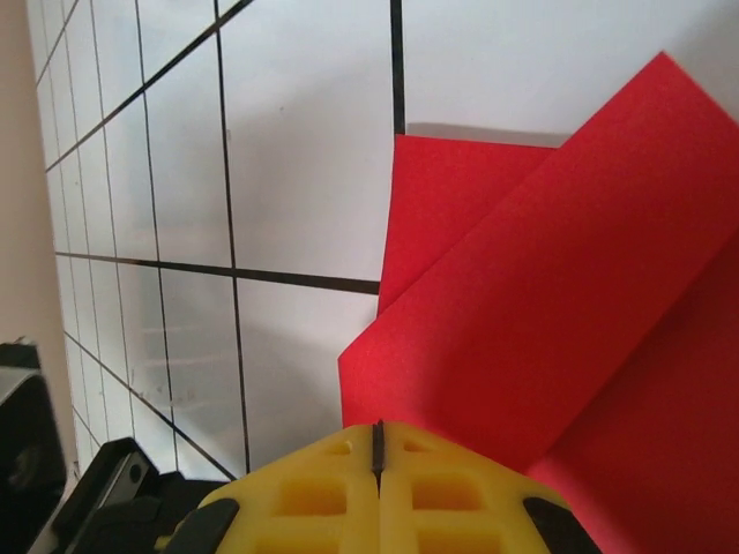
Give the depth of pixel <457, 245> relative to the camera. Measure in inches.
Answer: 3.9 inches.
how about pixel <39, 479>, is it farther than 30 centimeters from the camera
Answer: No.
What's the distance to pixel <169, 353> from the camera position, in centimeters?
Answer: 27.0 centimeters.
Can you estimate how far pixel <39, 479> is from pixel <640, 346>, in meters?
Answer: 0.141 meters.
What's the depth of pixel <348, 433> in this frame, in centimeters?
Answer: 8.5 centimeters.
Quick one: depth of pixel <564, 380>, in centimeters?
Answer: 8.4 centimeters.
